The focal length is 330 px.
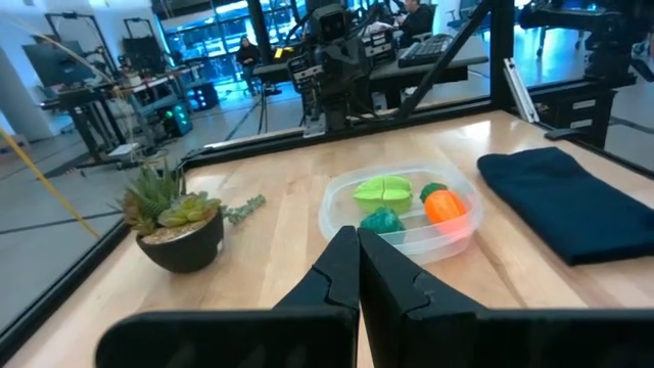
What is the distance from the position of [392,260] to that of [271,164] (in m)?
0.640

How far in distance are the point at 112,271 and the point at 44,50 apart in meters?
4.342

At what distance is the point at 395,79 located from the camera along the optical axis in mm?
1056

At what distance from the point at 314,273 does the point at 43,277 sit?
111.39 inches

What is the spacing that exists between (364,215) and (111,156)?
4.579 meters

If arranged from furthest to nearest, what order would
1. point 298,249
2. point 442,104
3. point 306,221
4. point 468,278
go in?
point 442,104
point 306,221
point 298,249
point 468,278

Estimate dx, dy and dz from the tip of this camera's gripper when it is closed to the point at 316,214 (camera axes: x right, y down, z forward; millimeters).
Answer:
(-29, 19, 368)

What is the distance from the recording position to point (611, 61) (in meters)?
0.699

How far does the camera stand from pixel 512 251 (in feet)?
1.080

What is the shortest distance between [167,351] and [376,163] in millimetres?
575

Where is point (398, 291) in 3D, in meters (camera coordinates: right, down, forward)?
(0.014, 0.021, 0.066)

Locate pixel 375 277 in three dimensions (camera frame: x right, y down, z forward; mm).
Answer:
(11, 21, 78)

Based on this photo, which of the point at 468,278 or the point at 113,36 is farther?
the point at 113,36

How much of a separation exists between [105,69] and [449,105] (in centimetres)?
424.1

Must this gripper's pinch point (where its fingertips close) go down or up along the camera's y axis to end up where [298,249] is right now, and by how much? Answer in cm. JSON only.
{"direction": "down", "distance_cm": 5.7}

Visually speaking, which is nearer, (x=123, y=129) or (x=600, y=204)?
(x=600, y=204)

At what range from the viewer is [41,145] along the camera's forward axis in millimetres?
5183

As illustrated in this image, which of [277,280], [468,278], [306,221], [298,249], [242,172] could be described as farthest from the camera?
[242,172]

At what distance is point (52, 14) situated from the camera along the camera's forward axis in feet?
12.513

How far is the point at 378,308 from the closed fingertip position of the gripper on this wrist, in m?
0.034

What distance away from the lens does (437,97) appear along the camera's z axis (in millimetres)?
902

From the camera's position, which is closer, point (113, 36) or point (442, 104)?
point (442, 104)

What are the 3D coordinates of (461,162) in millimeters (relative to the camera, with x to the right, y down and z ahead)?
(213, -41, 535)

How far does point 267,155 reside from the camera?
755 millimetres

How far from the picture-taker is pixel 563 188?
39.0cm

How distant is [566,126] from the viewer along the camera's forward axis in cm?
74.0

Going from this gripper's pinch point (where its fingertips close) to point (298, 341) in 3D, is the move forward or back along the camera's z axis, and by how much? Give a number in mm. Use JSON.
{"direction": "back", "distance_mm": 73}
